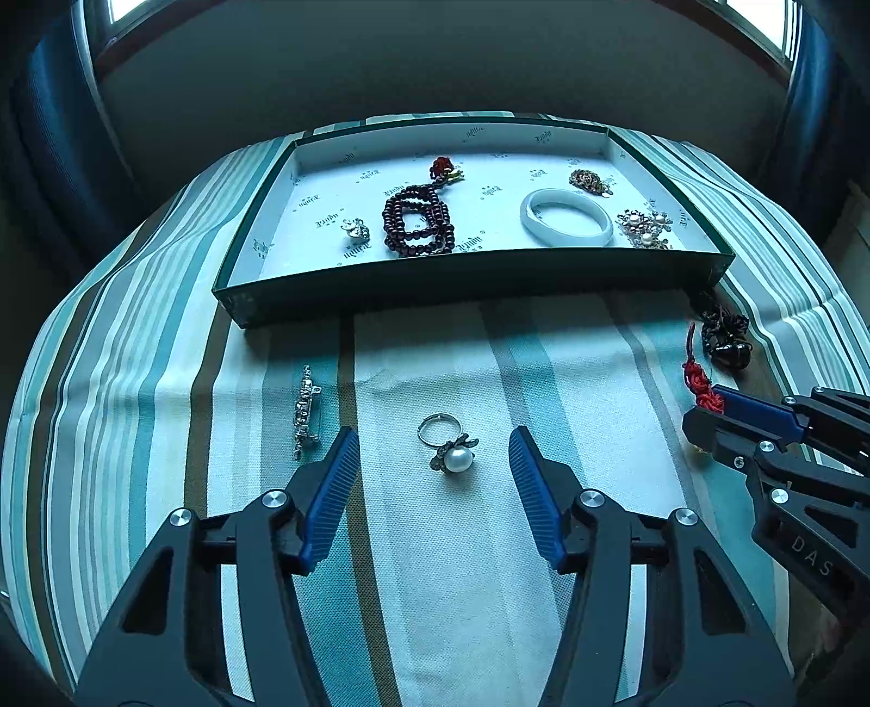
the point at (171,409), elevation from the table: 0 mm
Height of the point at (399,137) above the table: 19 mm
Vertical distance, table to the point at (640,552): 58 mm
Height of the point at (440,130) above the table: 22 mm
